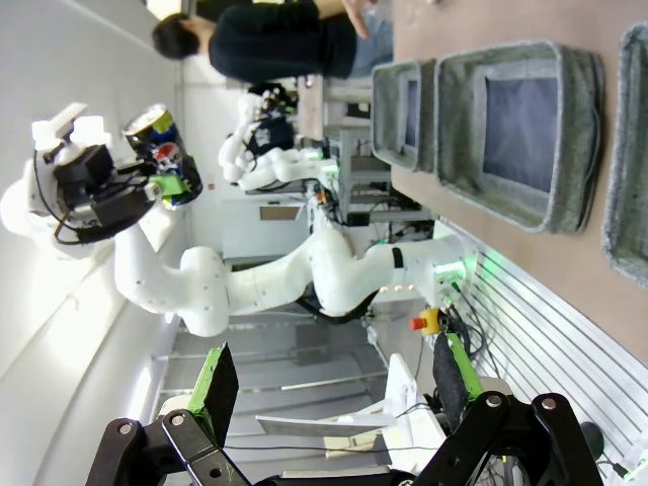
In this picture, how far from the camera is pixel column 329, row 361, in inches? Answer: roughly 163.8 inches
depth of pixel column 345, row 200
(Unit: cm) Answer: roughly 224.5 centimeters
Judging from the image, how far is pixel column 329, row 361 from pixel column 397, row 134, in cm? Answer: roughly 360.9 centimeters
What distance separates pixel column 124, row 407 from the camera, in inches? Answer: roughly 100.8 inches
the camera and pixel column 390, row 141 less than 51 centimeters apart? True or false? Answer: false
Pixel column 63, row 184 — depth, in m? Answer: roughly 0.370 meters
